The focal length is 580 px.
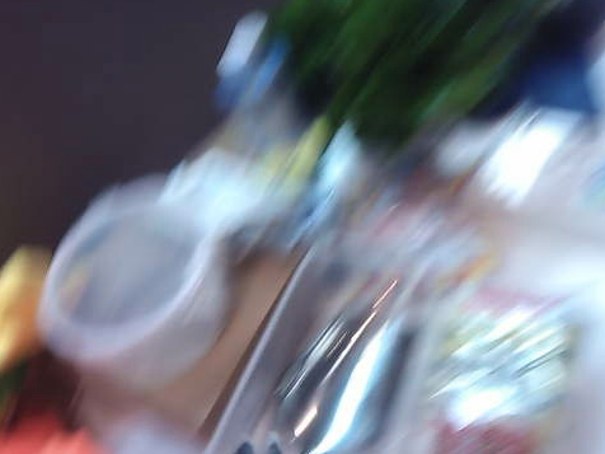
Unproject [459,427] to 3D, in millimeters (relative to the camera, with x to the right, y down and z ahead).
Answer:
(123, 157, 448)

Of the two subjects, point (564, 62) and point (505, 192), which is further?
point (564, 62)

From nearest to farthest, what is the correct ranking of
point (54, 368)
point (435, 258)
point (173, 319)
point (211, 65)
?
point (173, 319), point (435, 258), point (54, 368), point (211, 65)

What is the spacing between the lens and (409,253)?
55.9 cm

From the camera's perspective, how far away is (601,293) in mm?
543

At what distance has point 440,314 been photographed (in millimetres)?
500

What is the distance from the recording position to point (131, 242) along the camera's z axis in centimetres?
54.1

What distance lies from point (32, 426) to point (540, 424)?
18.07 inches

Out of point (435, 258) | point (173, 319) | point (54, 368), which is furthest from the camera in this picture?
point (54, 368)

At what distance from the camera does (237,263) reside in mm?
572

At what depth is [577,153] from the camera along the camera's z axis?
1.985ft

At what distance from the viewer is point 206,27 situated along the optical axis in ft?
2.225

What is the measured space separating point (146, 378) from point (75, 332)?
84mm

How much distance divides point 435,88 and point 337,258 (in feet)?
0.593

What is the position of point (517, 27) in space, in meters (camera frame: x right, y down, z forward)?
(0.176, -0.163, 0.473)

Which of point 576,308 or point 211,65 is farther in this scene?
point 211,65

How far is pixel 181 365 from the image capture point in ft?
1.713

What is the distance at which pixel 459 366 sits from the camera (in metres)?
0.467

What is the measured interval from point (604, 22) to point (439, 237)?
0.406 meters

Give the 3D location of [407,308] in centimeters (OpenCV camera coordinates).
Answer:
(9.9, 7.7, 53.9)

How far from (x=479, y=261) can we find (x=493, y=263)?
0.066 meters

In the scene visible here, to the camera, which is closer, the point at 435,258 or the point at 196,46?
the point at 435,258

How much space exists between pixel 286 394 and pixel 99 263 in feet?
0.695
